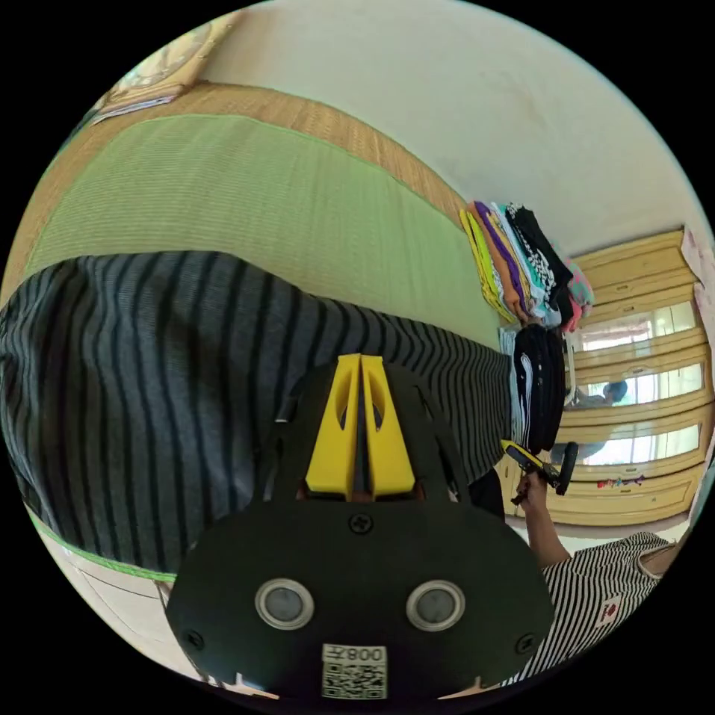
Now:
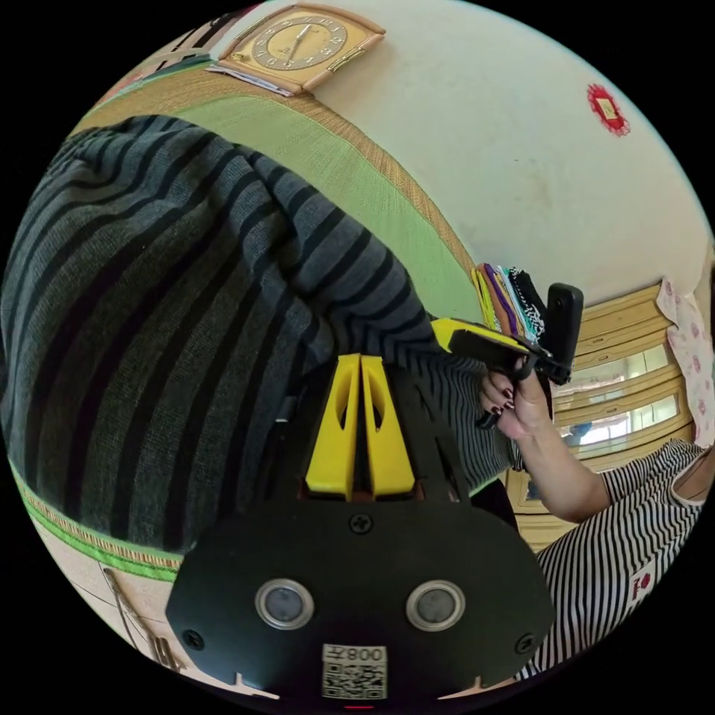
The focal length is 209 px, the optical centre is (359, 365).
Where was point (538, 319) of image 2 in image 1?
[546, 269]
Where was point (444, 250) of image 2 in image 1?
[403, 194]
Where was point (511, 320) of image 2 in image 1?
[512, 271]
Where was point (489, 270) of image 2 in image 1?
[482, 209]
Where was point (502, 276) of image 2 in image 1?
[498, 216]
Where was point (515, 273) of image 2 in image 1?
[513, 211]
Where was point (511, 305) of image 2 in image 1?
[511, 253]
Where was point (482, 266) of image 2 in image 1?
[472, 205]
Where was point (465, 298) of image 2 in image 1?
[444, 251]
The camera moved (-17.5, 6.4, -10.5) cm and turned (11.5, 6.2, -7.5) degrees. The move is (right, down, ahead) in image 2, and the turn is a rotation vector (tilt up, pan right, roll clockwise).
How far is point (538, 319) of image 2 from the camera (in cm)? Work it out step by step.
Match in image 1: (546, 269)
Lens distortion: too large to triangulate
Depth ≈ 64.1 cm
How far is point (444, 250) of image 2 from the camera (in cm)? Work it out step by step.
Match in image 1: (403, 194)
Lens distortion: too large to triangulate
Depth ≈ 60.9 cm
